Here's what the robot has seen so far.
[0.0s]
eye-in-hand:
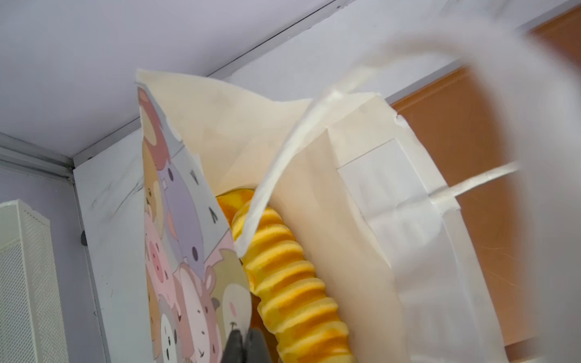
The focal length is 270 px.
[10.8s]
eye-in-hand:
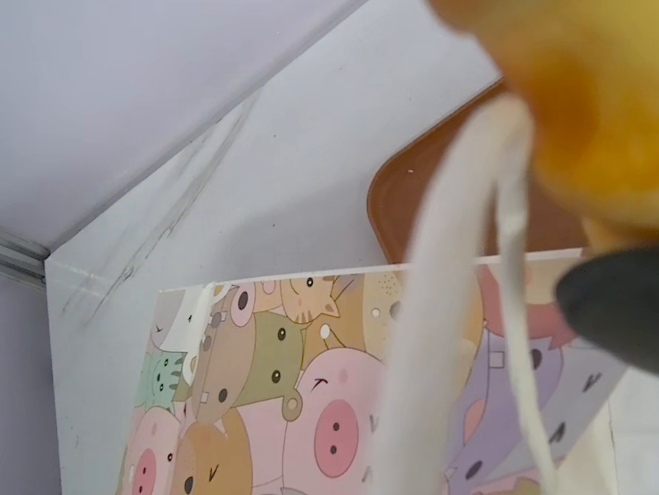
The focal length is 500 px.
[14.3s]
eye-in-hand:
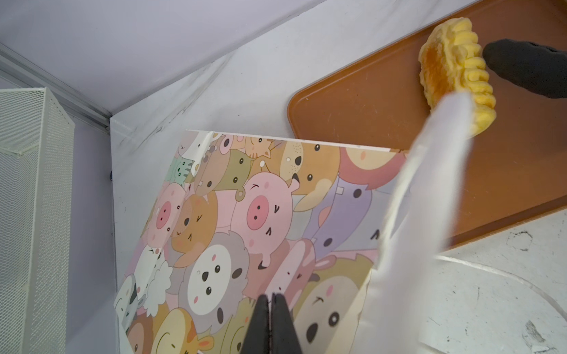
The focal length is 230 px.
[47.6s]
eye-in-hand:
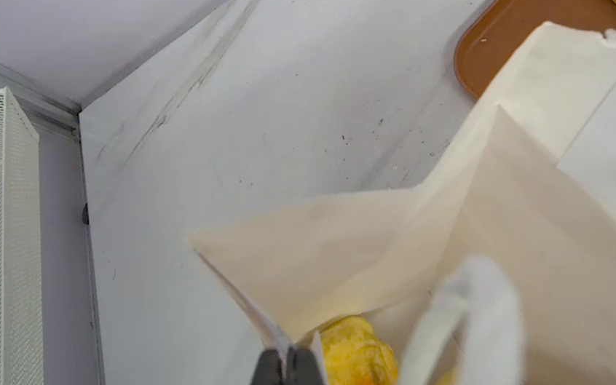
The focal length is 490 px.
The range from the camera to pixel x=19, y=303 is 31 cm.
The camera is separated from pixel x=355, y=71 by 44 cm.
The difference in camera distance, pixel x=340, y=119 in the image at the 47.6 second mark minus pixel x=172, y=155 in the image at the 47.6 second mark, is -8 cm.
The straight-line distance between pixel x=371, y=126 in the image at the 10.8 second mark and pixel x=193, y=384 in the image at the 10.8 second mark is 25 cm.
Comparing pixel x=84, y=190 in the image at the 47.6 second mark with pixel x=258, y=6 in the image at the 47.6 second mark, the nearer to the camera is pixel x=258, y=6 in the image at the 47.6 second mark.
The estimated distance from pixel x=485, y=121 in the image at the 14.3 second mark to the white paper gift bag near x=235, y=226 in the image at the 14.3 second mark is 29 cm.
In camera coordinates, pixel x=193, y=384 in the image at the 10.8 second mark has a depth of 23 cm.
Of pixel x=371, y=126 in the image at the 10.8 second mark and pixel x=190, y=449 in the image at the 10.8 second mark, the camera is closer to pixel x=190, y=449 in the image at the 10.8 second mark.
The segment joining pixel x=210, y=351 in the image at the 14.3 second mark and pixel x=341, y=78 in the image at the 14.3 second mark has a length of 37 cm.
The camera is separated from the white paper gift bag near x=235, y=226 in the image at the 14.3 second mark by 19 cm.
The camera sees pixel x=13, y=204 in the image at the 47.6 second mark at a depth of 33 cm.
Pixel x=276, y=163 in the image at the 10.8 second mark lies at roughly 45 cm from the camera.
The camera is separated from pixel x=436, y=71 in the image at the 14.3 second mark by 30 cm.
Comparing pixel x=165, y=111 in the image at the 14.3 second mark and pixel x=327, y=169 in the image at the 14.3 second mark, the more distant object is pixel x=165, y=111 in the image at the 14.3 second mark.
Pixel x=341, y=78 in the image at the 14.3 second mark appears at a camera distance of 37 cm.
